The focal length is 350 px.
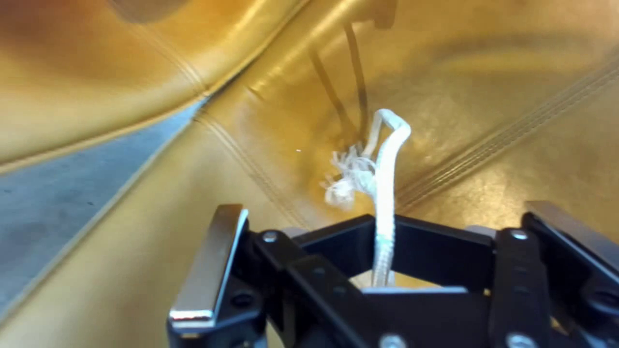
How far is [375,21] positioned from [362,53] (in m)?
0.029

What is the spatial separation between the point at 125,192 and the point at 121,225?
0.027 m

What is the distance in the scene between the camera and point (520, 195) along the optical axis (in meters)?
0.357

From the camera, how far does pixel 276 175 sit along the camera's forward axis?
359 millimetres

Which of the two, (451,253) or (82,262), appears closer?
(451,253)

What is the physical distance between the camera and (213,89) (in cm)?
33.2

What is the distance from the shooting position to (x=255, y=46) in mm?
334

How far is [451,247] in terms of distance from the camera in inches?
5.11

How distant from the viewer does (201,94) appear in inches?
12.77

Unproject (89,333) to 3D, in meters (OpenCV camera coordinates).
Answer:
(-0.122, 0.088, 0.197)

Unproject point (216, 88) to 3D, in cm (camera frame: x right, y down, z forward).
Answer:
(-8.7, -8.0, 33.3)

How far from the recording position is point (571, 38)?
30.2cm

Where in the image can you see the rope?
(385, 178)

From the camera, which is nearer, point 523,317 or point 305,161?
point 523,317

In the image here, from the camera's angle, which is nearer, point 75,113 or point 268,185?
point 75,113

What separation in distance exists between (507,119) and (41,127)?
0.367 meters

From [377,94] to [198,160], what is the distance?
0.178 m

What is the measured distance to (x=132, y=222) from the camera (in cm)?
24.4
